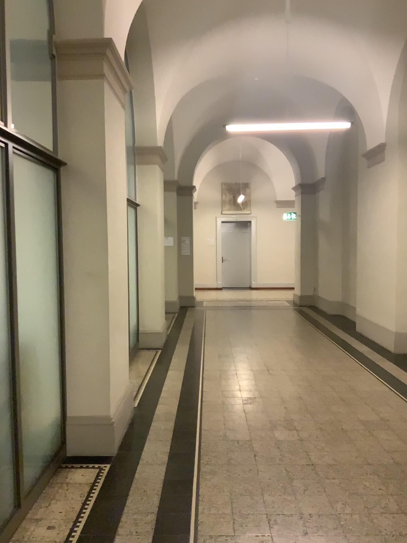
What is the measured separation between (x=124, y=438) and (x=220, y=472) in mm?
930

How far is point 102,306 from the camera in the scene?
138 inches

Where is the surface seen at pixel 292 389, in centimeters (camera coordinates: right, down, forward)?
(94, 123, 479)

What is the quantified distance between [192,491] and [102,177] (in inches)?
90.4

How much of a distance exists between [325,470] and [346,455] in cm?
30

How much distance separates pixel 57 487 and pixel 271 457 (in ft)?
4.85

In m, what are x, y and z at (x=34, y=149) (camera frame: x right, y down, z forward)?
(-1.02, -0.73, 2.74)

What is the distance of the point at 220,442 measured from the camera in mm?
3579

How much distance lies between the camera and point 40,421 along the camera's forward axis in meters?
3.15

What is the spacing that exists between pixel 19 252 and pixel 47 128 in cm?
120

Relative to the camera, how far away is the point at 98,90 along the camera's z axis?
3373mm

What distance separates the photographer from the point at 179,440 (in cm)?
363

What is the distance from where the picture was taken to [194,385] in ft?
16.4

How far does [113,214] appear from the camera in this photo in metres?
3.60

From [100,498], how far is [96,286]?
1.45 metres

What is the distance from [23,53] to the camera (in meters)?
3.23

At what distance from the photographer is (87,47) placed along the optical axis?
10.7 feet

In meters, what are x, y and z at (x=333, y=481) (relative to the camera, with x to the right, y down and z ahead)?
(0.85, 1.37, 3.00)
